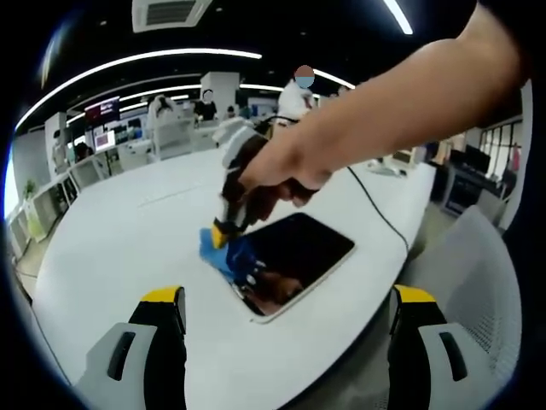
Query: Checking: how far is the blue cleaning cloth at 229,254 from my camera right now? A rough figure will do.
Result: I'd estimate 10 in.
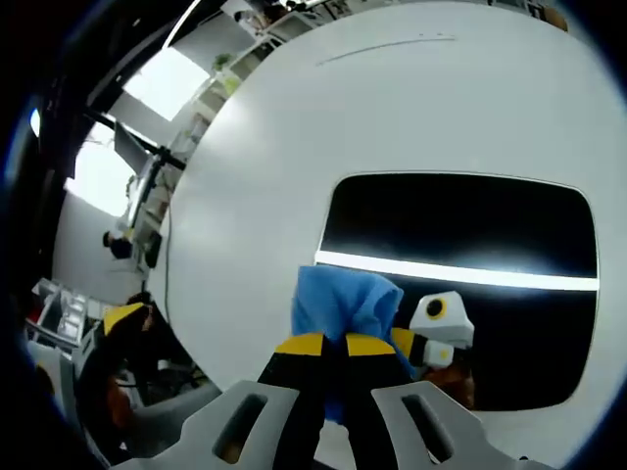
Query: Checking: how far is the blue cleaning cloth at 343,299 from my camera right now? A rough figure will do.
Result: I'd estimate 4 in.
